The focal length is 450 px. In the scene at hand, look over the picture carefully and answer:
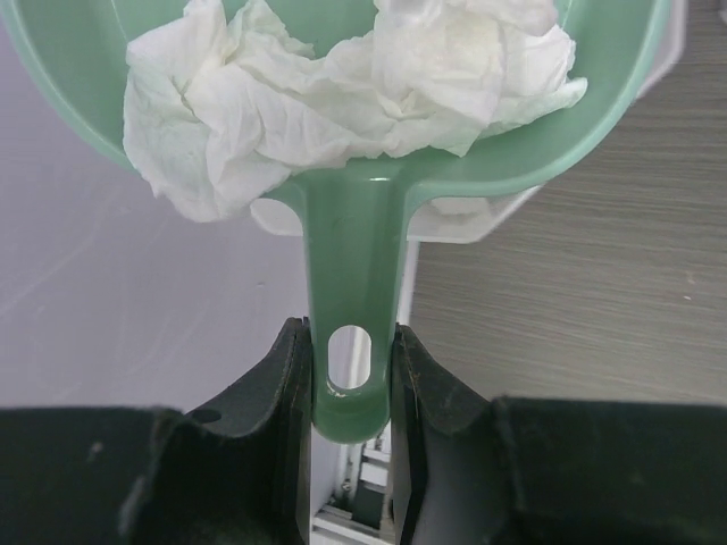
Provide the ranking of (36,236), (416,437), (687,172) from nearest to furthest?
(416,437) → (36,236) → (687,172)

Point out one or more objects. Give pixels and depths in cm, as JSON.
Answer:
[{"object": "green dustpan", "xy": [352, 261], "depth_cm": 11.6}]

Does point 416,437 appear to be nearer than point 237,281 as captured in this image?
Yes

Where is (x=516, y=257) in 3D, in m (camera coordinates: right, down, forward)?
(0.147, -0.017, 0.433)

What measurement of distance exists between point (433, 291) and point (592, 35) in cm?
36.0

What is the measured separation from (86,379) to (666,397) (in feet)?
1.468

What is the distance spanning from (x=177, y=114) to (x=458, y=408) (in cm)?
8.5

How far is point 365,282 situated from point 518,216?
350mm

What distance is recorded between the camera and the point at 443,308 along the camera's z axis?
459mm

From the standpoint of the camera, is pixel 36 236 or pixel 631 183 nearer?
pixel 36 236

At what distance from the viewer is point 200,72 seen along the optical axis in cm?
9.8

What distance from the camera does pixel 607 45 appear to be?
0.106 m

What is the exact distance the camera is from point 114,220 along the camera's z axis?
0.195 m

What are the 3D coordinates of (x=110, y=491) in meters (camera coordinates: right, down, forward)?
(-0.017, 0.015, 0.030)

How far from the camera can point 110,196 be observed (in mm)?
191

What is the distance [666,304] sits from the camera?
393 mm

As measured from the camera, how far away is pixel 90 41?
0.103 meters

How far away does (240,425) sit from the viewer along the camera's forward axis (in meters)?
0.067
